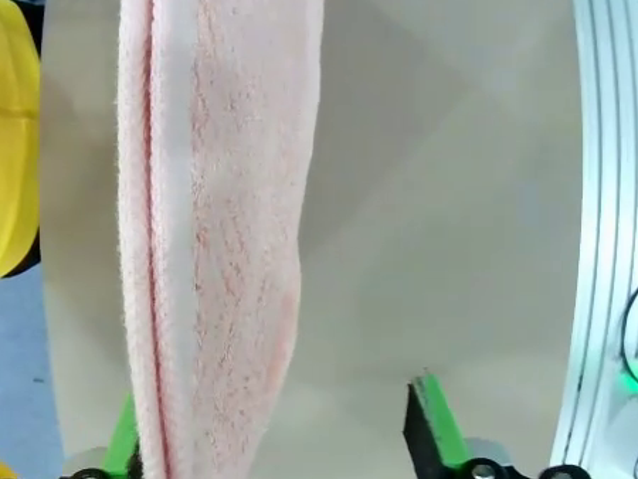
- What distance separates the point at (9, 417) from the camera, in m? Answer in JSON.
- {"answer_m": 1.555}
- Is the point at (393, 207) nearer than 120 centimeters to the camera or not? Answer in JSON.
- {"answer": true}
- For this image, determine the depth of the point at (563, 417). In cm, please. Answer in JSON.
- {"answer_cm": 65.6}
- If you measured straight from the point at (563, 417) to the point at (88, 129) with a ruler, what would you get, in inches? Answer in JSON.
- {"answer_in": 28.6}
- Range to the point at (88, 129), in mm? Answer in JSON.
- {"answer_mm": 521}
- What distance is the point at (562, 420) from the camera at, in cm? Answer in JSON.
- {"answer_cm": 65.7}
